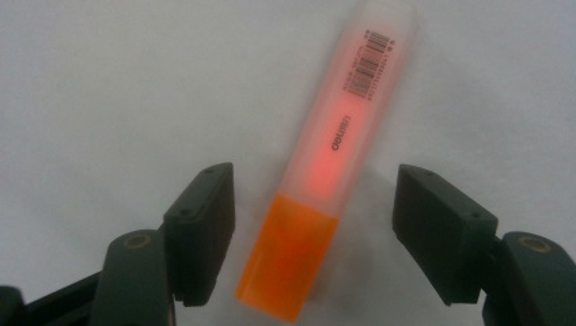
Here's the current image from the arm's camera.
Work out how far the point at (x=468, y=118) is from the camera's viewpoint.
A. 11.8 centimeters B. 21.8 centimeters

A. 11.8 centimeters

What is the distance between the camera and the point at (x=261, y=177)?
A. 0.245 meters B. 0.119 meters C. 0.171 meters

B. 0.119 meters

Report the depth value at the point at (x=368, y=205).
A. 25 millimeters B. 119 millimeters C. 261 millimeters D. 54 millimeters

B. 119 millimeters

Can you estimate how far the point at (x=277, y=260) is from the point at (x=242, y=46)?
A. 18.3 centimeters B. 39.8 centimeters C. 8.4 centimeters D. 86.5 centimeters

C. 8.4 centimeters

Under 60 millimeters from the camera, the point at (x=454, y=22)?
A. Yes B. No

B. No

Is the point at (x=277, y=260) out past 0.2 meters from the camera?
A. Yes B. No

B. No

